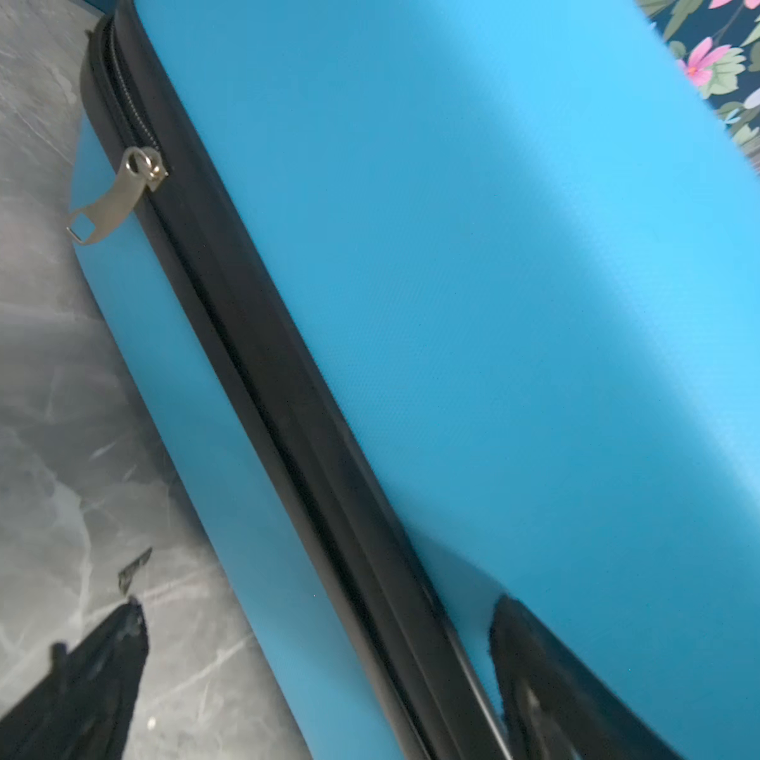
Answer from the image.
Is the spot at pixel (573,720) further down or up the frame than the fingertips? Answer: down
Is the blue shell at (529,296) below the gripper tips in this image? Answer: no
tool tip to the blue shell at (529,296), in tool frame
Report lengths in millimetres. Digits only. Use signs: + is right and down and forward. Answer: (39, -66, 15)
